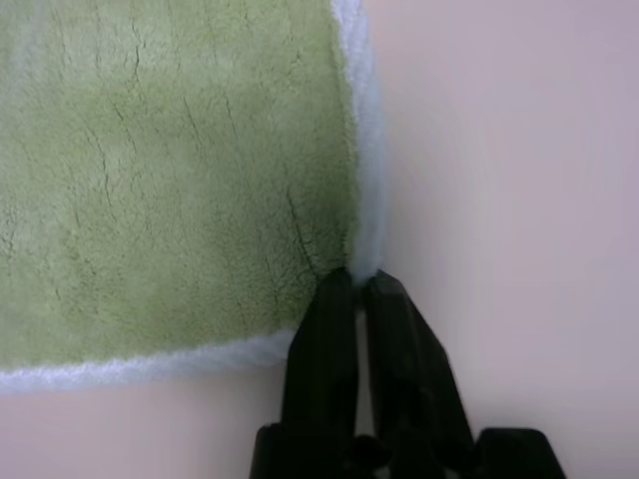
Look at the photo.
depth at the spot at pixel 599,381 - 0.121 meters
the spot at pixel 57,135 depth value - 0.171 meters
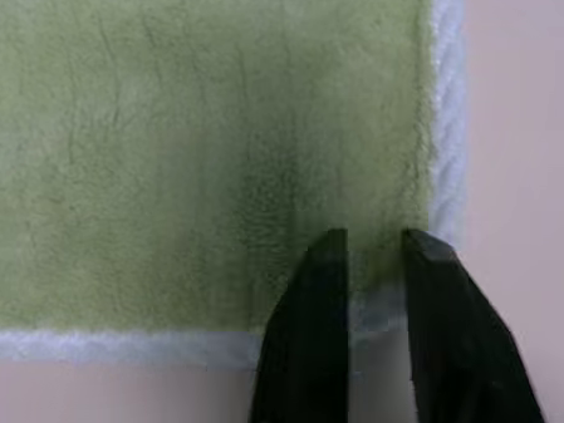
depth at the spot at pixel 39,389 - 0.157 meters
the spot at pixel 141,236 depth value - 0.164 meters
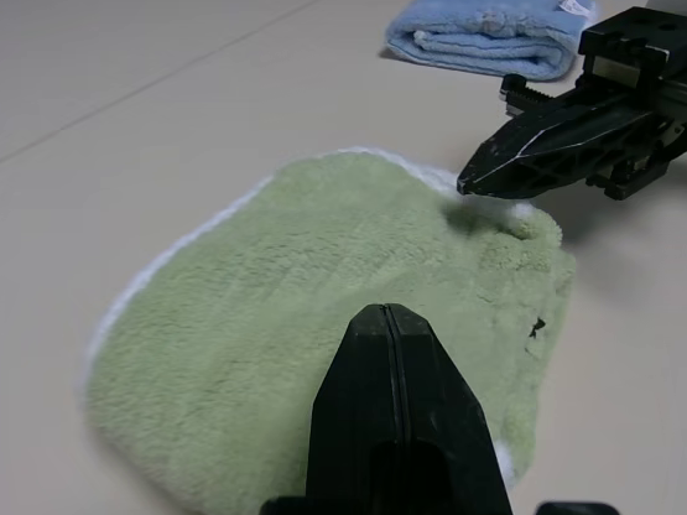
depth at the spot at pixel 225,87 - 0.438 meters
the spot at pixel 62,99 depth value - 0.434 meters
